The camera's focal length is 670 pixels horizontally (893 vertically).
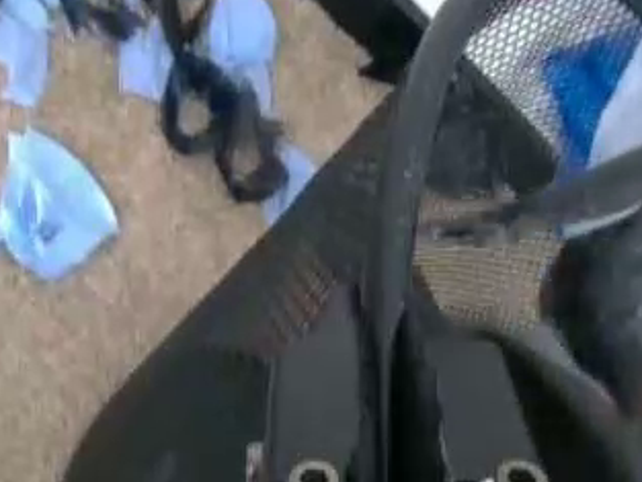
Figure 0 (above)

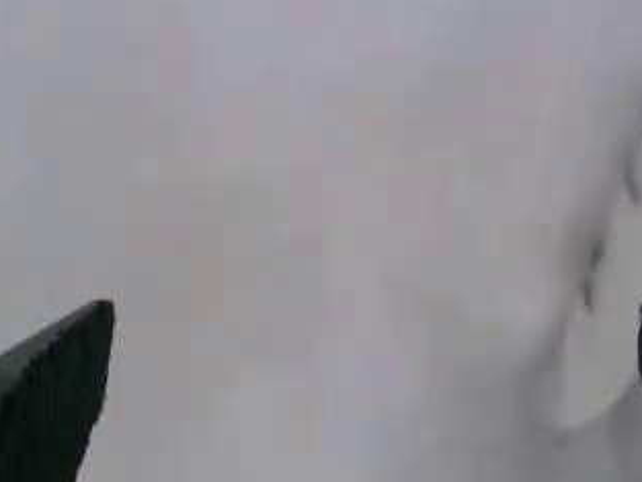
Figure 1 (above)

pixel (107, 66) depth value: 0.287 meters.
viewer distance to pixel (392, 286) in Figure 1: 0.369 meters.
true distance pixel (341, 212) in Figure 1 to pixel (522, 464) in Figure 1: 0.217 meters.
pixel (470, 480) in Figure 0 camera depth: 0.092 meters.
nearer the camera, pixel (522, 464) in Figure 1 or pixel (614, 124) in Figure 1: Pixel (614, 124) in Figure 1.
